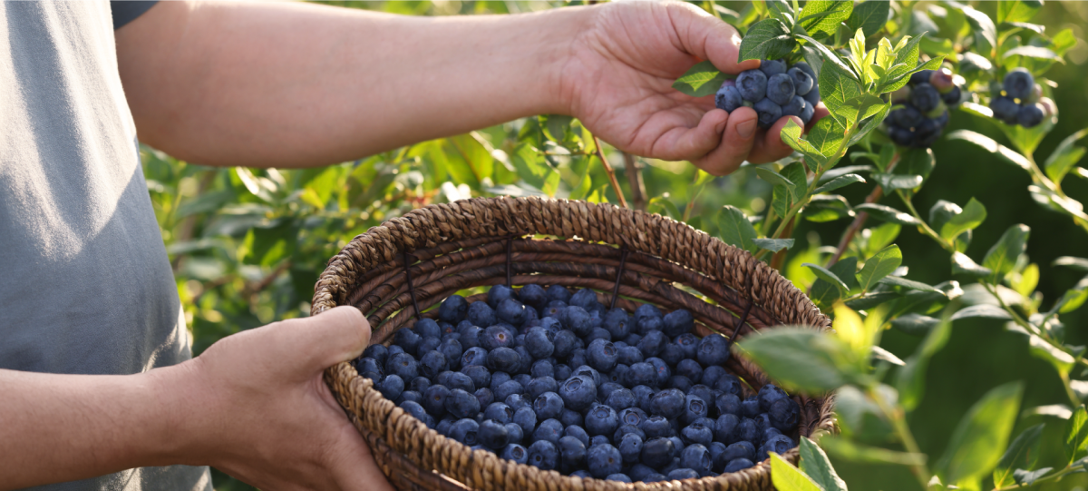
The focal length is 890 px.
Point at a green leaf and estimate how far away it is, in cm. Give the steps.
Pixel: (803, 358)
Edge pixels: (739, 343), (863, 375)
Span in pixels = √((863 − 739)² + (375 − 343)²) = 128 px
Actual span ≈ 5.5 cm
Depth = focal length × actual span ÷ span in pixels = 890 × 5.5 ÷ 128 = 38.2 cm
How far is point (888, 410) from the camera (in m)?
0.384
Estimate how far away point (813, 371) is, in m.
0.379
